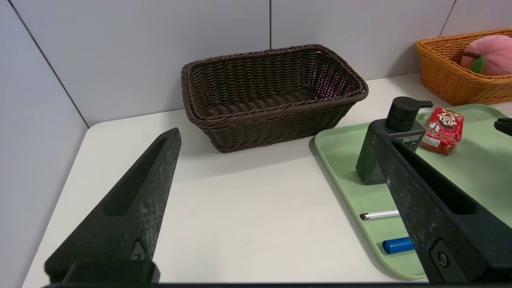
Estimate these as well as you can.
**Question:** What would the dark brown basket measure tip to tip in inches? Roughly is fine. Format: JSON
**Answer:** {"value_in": 11}

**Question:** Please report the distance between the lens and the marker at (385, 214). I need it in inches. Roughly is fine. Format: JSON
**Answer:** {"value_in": 14}

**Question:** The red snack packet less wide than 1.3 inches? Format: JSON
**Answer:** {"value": false}

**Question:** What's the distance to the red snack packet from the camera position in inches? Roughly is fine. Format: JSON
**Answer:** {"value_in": 17}

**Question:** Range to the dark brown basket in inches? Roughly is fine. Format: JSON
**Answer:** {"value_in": 22}

